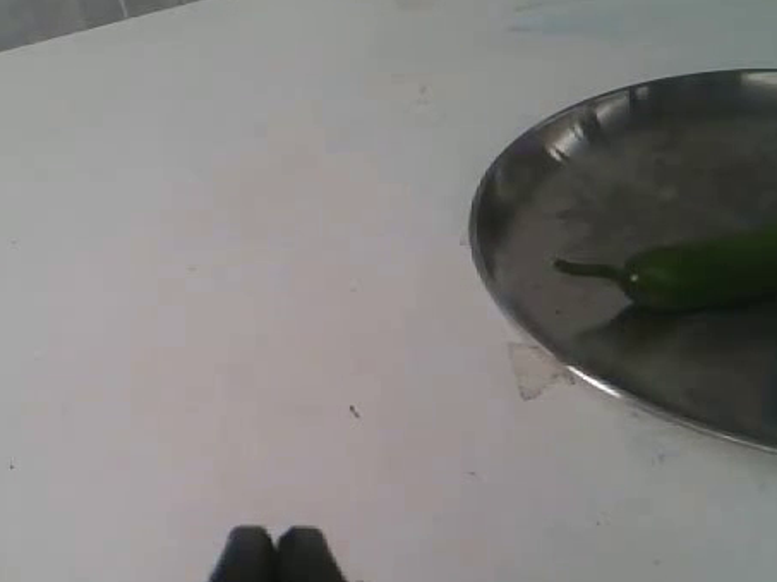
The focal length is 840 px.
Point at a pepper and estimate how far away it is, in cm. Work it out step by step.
Location: (729, 263)
Edges: (685, 242), (698, 311)
Apparent size = √((698 - 685)² + (311 - 242)²) = 70 px
True size ≈ 2.6 cm
Distance from the camera = focal length × true size / apparent size = 840 × 2.6 / 70 = 31.2 cm
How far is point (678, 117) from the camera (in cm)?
41.3
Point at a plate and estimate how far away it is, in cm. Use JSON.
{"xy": [680, 368], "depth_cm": 29.9}
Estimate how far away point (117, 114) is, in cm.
54.8
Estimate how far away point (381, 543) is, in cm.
26.2
